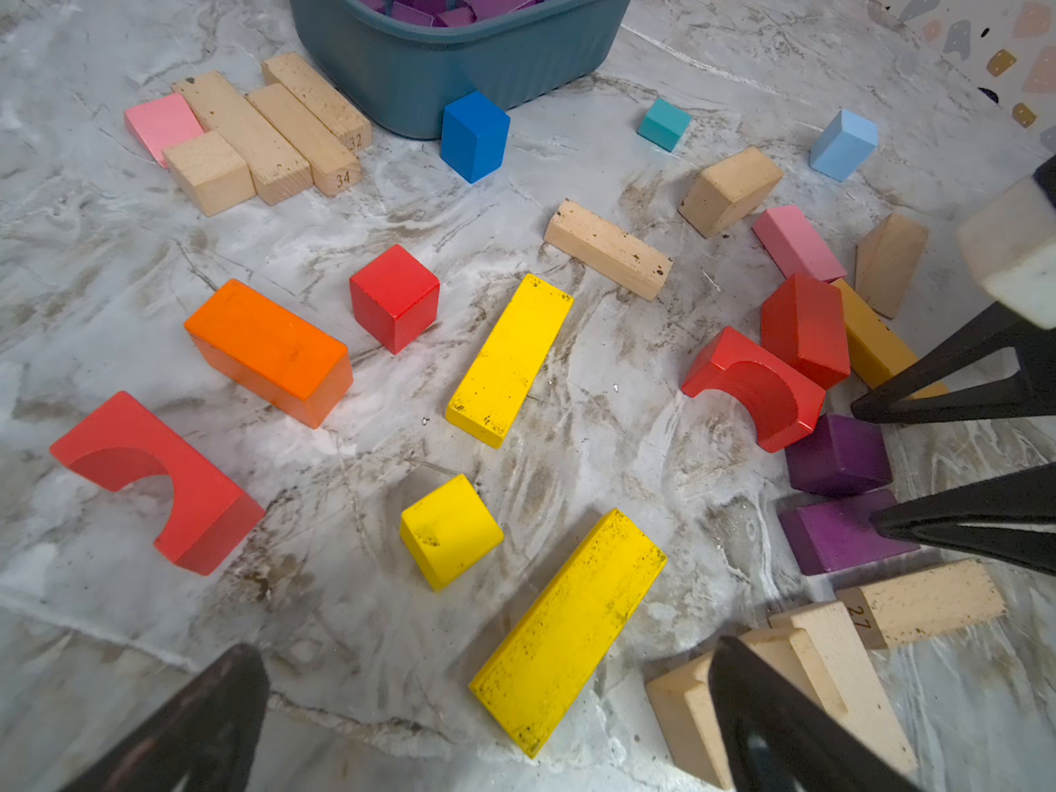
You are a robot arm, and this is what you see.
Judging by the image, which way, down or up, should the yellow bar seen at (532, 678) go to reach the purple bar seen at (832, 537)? up
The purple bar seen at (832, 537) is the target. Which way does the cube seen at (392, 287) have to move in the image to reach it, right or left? right
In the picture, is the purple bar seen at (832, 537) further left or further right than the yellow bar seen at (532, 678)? right
